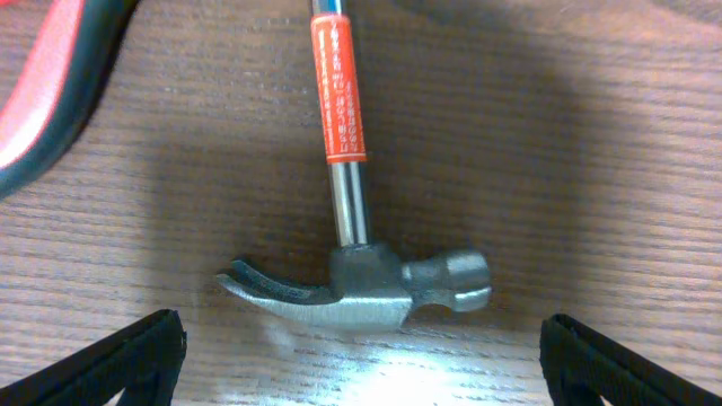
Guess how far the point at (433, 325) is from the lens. 10.6 centimetres
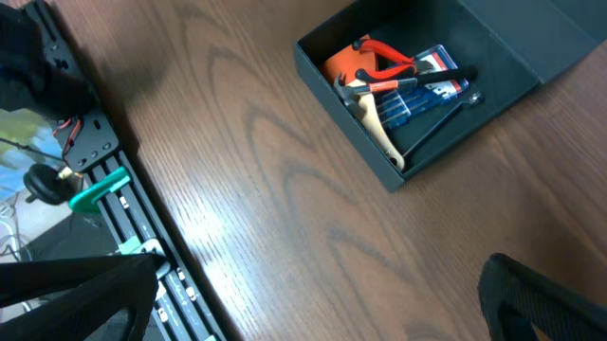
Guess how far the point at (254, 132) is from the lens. 41.2 centimetres
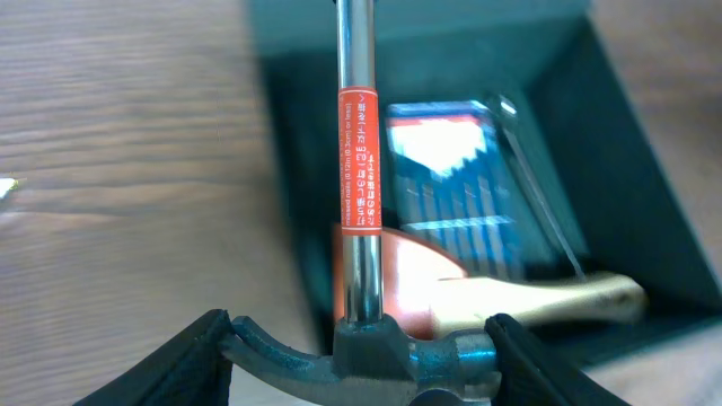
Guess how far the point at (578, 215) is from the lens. 25.3 centimetres
